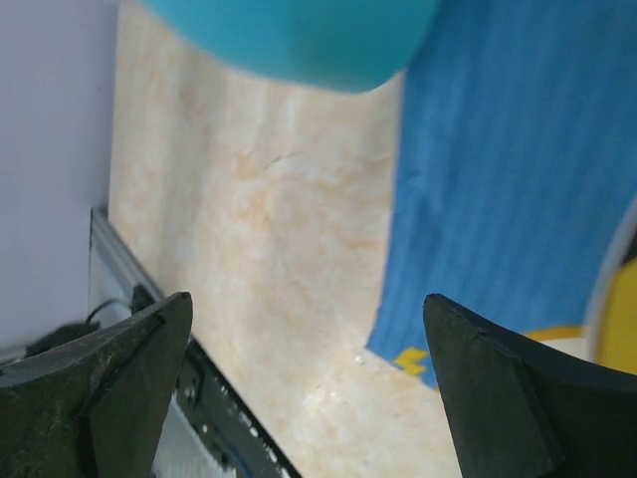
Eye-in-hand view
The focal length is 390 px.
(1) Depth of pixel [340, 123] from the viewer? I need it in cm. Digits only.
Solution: 28.0
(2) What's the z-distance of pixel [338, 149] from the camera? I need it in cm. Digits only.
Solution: 28.5
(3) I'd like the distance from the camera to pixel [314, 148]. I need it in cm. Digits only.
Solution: 30.2
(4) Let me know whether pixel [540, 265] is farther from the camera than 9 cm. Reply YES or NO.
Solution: YES
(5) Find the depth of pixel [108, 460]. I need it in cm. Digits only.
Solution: 8.7
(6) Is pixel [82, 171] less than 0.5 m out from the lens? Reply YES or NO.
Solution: NO
